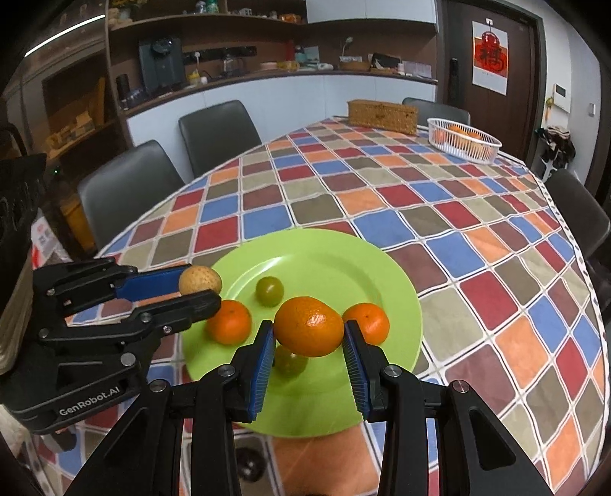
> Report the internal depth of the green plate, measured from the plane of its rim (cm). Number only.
1.5
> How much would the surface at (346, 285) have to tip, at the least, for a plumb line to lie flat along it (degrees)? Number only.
86
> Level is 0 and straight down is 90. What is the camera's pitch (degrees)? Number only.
41
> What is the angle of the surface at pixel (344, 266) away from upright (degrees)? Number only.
67
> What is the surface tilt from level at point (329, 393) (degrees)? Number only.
22
